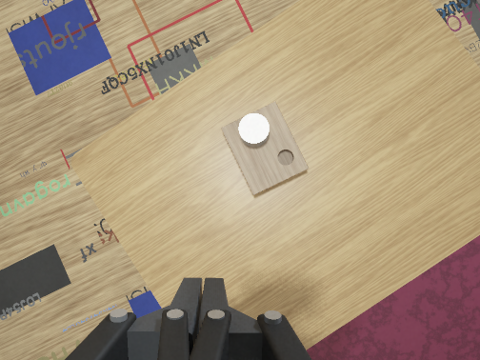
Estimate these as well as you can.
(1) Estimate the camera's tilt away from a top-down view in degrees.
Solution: 4
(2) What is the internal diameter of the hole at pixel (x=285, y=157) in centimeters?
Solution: 2
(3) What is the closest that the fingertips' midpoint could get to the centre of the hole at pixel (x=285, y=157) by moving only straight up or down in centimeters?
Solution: 10
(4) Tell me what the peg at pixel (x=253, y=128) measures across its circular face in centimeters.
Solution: 3
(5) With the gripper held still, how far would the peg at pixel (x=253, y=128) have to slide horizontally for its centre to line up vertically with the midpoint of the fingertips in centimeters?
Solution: 12
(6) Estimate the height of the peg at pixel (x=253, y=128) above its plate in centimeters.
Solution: 3
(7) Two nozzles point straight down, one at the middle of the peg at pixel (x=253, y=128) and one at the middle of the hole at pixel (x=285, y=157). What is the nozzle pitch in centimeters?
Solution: 5
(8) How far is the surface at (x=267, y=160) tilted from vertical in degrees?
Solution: 90
